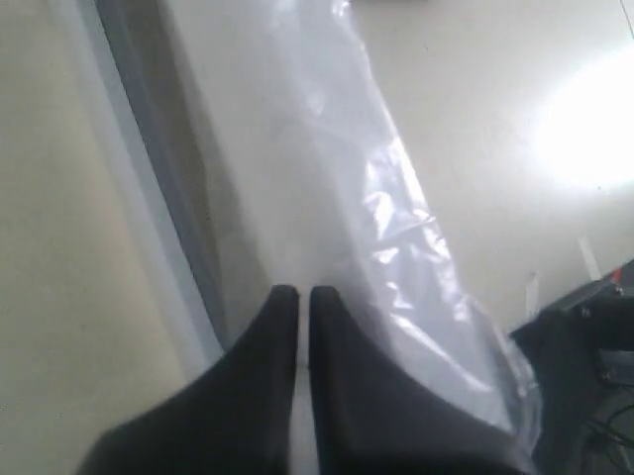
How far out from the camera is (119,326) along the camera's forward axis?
0.33 metres

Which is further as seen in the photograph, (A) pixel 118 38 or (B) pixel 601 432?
(B) pixel 601 432

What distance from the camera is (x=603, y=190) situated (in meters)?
0.64

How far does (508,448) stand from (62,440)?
323 millimetres

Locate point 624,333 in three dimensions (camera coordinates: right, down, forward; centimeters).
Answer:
(31.6, 12.1, 50.3)

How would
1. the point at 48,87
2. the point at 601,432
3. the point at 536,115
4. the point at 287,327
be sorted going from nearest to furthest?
1. the point at 287,327
2. the point at 48,87
3. the point at 601,432
4. the point at 536,115

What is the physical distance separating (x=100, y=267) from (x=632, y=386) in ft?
1.76

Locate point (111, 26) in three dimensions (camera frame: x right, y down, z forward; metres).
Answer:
(-0.151, -0.141, 0.366)

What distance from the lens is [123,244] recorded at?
0.34 m

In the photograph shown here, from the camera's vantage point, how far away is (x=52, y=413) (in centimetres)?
30.0

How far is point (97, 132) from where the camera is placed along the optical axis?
1.131 ft

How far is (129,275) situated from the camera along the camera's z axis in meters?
0.34

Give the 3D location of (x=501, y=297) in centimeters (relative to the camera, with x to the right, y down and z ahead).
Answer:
(19.5, 8.5, 51.2)

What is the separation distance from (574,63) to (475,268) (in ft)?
1.18

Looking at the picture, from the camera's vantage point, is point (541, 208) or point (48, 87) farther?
point (541, 208)

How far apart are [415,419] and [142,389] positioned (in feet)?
1.01

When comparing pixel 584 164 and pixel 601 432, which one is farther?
pixel 584 164

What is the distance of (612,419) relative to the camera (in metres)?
0.53

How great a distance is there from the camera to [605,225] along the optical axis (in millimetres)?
627

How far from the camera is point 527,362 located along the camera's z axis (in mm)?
493

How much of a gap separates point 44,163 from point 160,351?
0.15m

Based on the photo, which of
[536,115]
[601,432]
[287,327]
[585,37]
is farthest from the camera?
[585,37]

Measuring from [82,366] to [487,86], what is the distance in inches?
19.72
